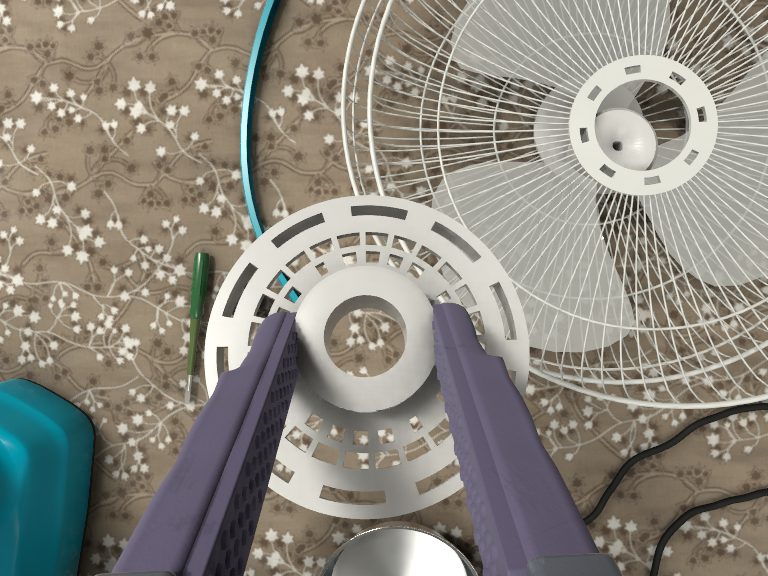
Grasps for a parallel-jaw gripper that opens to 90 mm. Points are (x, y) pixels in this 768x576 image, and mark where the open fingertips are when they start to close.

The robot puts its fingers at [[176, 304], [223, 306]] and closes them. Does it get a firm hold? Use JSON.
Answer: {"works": true}

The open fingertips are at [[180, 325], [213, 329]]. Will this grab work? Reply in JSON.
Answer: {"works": true}

